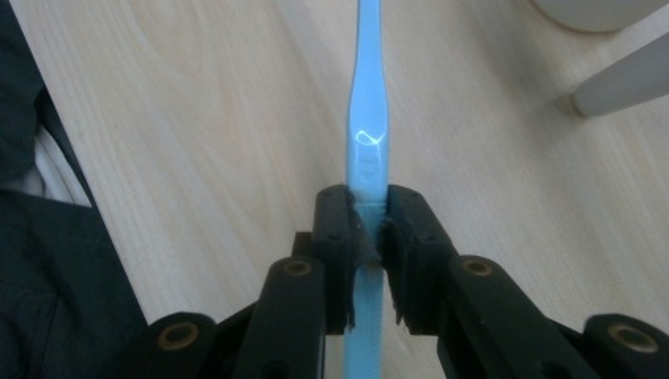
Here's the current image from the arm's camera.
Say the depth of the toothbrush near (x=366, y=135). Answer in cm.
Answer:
9.4 cm.
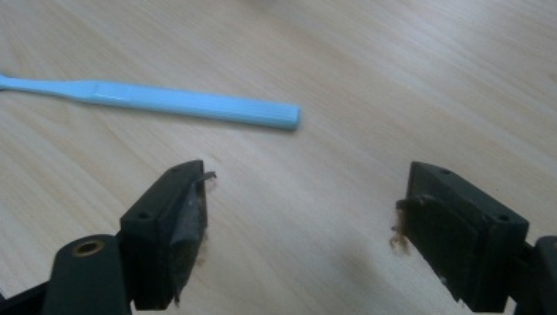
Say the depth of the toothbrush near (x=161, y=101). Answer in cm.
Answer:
15.4 cm.
